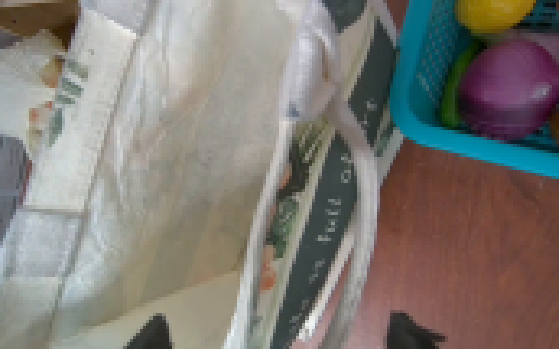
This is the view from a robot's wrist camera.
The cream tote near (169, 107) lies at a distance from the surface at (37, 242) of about four inches.
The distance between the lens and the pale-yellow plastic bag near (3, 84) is sixteen inches.
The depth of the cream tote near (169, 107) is eight inches.
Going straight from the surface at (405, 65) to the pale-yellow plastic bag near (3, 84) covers twenty inches.
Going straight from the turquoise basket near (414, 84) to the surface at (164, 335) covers nine inches.
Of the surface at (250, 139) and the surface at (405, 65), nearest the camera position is the surface at (405, 65).
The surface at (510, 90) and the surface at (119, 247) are twelve inches apart.
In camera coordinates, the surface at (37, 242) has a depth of seven inches.
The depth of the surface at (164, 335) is four inches.
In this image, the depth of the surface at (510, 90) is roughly nine inches.
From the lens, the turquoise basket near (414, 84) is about nine inches away.
